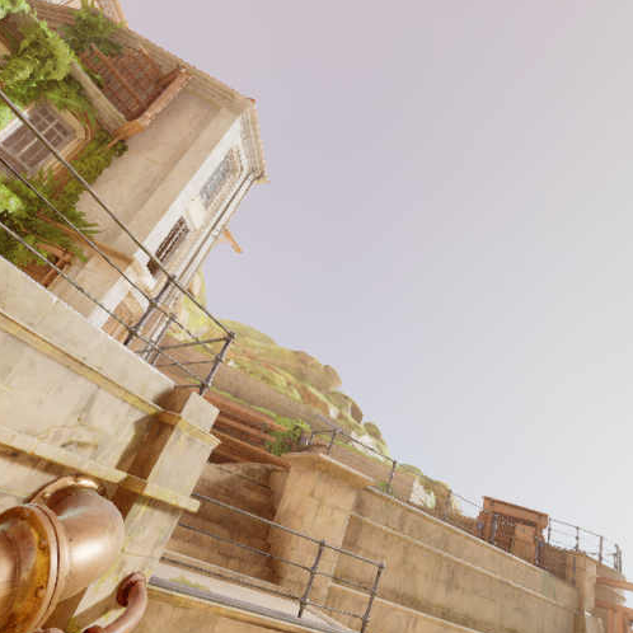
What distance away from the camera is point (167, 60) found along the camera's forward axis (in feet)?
54.8

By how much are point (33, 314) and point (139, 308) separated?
12.1 m

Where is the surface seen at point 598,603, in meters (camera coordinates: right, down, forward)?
(9.59, 9.78, 12.67)

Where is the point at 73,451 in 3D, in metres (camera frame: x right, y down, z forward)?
(-2.02, 1.14, 3.55)

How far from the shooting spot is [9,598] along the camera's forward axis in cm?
235

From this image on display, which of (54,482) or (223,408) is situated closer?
(54,482)

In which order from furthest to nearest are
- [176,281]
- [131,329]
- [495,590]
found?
[495,590] > [176,281] > [131,329]

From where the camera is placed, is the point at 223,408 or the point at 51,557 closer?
the point at 51,557

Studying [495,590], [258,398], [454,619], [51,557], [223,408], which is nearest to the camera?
[51,557]

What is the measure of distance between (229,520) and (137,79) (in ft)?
50.5

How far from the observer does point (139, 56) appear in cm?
1662

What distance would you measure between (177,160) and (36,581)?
50.0 feet

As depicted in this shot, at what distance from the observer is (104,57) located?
47.9 ft

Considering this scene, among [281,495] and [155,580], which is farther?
[281,495]

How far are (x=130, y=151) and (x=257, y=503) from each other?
41.2ft

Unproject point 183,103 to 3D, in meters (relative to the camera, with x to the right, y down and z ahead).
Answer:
(-5.05, -8.18, 16.60)

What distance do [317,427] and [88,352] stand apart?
1672 centimetres

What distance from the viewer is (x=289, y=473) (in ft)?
33.2

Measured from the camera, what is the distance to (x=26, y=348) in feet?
10.5

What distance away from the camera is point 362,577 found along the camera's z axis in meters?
8.82

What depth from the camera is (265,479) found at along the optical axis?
10786 mm

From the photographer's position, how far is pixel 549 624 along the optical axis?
1139 centimetres

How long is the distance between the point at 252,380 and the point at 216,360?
1396cm
